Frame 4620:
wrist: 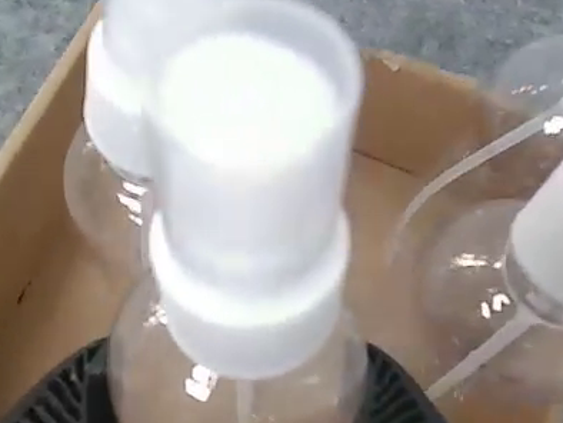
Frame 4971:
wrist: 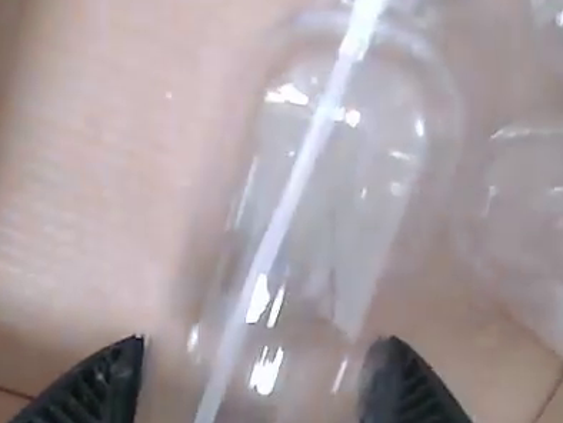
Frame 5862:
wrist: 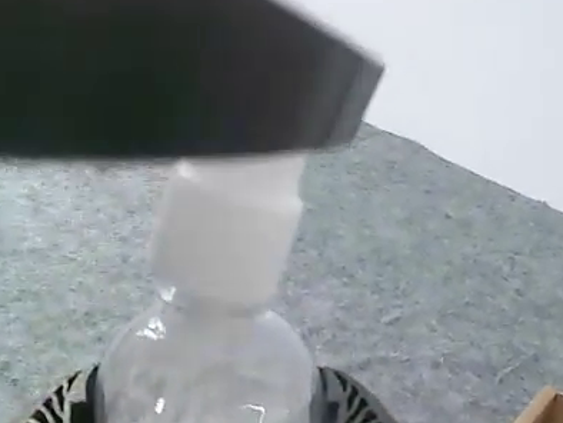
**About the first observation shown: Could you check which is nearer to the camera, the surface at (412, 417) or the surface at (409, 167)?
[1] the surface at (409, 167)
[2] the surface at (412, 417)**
[2] the surface at (412, 417)

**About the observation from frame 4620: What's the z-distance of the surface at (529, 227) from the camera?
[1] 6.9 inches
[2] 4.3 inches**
[2] 4.3 inches

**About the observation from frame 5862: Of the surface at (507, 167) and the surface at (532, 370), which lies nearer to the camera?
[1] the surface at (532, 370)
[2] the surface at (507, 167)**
[1] the surface at (532, 370)

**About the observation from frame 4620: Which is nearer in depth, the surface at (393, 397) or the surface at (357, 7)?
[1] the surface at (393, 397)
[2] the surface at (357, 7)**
[1] the surface at (393, 397)

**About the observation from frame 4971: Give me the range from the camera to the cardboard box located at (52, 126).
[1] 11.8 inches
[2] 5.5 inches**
[2] 5.5 inches

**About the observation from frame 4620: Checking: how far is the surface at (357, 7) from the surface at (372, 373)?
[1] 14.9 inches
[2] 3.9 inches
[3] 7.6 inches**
[3] 7.6 inches

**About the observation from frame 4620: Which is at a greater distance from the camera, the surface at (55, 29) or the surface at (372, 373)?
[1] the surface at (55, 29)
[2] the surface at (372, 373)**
[1] the surface at (55, 29)

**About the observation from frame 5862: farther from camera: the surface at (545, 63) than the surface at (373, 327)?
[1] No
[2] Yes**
[2] Yes

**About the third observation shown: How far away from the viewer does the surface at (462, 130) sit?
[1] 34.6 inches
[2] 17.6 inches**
[2] 17.6 inches

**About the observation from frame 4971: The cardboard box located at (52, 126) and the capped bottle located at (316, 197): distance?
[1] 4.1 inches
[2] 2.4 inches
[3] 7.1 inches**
[2] 2.4 inches

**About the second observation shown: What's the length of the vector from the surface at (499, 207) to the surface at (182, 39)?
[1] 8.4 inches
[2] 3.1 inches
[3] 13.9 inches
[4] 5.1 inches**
[2] 3.1 inches

